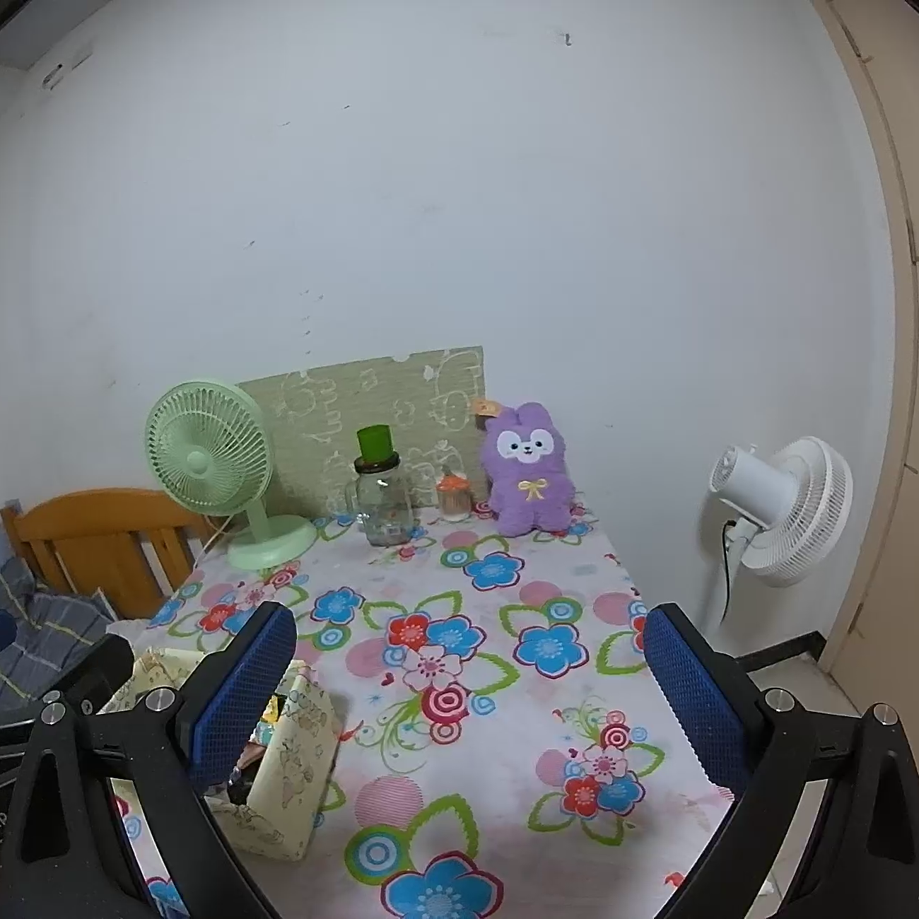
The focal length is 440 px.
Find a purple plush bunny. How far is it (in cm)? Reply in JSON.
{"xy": [524, 451], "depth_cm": 68.8}
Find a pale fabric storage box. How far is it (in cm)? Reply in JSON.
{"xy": [273, 824], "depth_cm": 20.4}
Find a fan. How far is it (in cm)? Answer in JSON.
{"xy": [206, 435], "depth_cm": 53.1}
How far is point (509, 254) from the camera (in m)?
0.659
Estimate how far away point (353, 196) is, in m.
0.609
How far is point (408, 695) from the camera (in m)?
0.404
